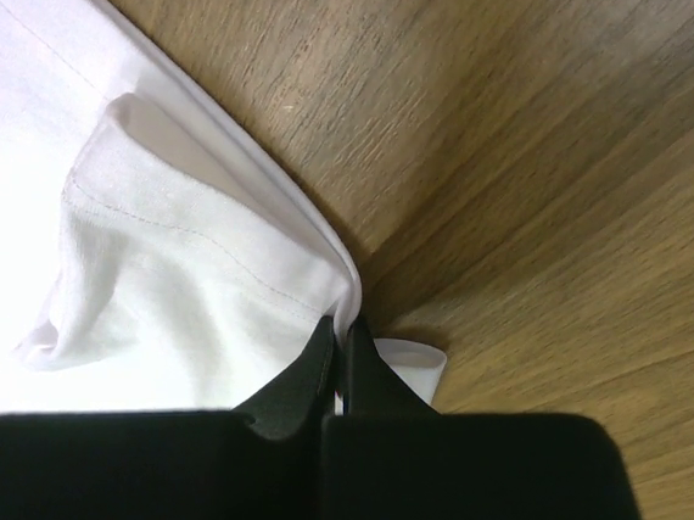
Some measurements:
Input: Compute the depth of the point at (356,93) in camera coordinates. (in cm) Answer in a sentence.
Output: Seen from the camera, the point at (356,93) lies at a depth of 10.6 centimetres.
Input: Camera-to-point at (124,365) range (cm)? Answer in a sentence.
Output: Judging by eye, the point at (124,365) is 18.9 centimetres from the camera.
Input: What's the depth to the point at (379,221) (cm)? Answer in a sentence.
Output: Seen from the camera, the point at (379,221) lies at a depth of 12.5 centimetres.
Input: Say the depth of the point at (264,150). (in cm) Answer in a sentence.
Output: In this image, the depth of the point at (264,150) is roughly 12.1 centimetres.
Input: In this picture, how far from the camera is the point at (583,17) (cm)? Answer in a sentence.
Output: Relative to the camera, the point at (583,17) sits at a depth of 8.5 centimetres.
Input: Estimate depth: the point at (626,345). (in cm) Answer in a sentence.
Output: The distance from the camera to the point at (626,345) is 12.9 centimetres.
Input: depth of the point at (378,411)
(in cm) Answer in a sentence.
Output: Relative to the camera, the point at (378,411) sits at a depth of 7.8 centimetres.
